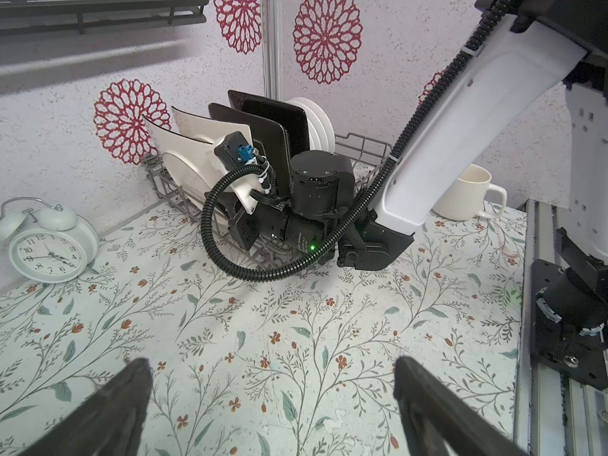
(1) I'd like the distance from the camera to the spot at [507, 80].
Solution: Around 21 centimeters.
